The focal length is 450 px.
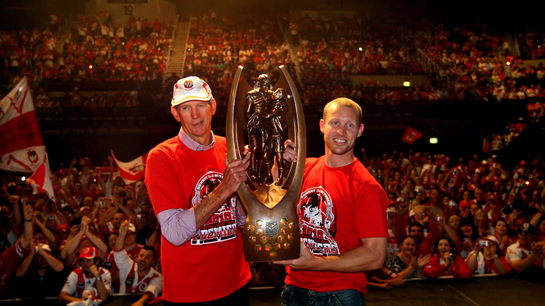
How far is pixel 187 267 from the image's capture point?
2.34 meters

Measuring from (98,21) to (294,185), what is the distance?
21.2 m

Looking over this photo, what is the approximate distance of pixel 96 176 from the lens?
921 cm

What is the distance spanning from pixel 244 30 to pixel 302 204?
64.3ft

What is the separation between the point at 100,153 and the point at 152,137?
4.92 ft

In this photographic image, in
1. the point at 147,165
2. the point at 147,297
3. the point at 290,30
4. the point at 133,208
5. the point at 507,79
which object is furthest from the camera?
the point at 290,30

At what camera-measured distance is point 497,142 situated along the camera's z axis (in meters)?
13.1

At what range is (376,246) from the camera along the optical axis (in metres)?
2.18

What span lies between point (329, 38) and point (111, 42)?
9.70 m

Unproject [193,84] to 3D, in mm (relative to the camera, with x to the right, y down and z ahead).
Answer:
(-422, -369, 2406)

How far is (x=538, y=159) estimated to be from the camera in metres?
11.1

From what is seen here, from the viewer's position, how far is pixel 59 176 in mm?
9406

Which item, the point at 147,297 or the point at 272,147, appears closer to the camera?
the point at 272,147

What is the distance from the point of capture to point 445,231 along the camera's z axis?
19.3ft

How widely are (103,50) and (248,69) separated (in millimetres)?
6636

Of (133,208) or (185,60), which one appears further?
(185,60)

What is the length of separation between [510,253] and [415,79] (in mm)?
13021

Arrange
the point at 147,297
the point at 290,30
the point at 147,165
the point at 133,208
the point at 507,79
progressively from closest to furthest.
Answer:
the point at 147,165 → the point at 147,297 → the point at 133,208 → the point at 507,79 → the point at 290,30

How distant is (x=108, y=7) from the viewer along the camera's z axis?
21.6 m

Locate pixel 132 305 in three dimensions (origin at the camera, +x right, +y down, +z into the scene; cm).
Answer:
(-140, 153, 447)

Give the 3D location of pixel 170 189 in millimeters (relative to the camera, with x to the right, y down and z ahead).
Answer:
(-510, 184, 2242)

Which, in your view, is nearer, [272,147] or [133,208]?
[272,147]

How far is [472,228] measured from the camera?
5949 millimetres
